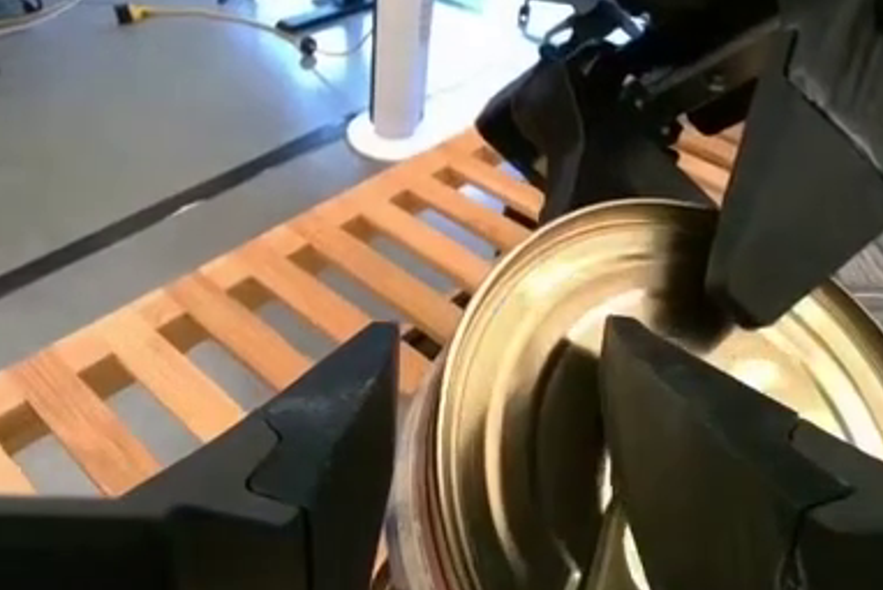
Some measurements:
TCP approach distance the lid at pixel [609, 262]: 2 cm.
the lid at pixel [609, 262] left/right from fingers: Right: 2 cm.
